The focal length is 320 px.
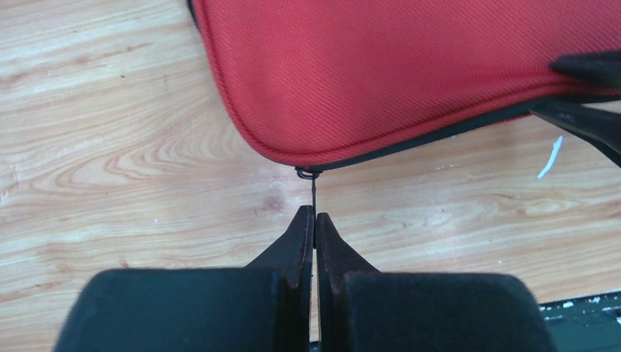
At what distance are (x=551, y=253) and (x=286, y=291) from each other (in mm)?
270

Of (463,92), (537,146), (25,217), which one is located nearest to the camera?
(463,92)

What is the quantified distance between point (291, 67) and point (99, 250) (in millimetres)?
226

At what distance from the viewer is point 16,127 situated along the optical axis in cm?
24.3

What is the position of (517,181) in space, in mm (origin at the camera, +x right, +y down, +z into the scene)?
(150, 2, 233)

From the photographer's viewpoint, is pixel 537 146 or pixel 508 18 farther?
pixel 537 146

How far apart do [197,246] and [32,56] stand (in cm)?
19.1

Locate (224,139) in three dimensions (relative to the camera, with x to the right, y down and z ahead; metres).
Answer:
(-0.069, -0.030, 0.238)

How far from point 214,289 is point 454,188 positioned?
232 mm

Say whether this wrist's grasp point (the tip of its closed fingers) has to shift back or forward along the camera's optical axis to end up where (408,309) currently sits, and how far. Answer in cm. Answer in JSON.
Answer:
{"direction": "back", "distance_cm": 11.7}

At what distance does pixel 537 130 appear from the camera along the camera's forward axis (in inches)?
9.00

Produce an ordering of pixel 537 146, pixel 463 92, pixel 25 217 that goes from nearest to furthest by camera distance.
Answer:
pixel 463 92 → pixel 537 146 → pixel 25 217

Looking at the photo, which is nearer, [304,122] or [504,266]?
[304,122]

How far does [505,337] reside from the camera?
3.0 centimetres

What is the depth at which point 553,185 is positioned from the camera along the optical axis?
232 millimetres

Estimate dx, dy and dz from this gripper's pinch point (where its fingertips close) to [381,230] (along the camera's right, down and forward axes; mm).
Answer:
(51, 20, 91)

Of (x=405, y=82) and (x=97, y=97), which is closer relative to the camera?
(x=405, y=82)

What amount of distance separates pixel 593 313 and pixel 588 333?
1.6cm

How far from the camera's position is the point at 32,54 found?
237 mm

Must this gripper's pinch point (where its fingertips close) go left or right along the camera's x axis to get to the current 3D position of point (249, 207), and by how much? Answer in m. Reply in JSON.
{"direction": "left", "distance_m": 0.050}

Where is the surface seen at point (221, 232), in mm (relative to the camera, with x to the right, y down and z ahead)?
(-73, 41, 245)

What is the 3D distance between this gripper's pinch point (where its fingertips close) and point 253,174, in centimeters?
10.5

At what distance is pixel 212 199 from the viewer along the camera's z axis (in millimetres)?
243

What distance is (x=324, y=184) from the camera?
0.239 metres

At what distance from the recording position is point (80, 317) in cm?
3.2

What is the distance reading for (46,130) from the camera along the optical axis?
0.797ft

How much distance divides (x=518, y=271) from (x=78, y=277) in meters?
0.348
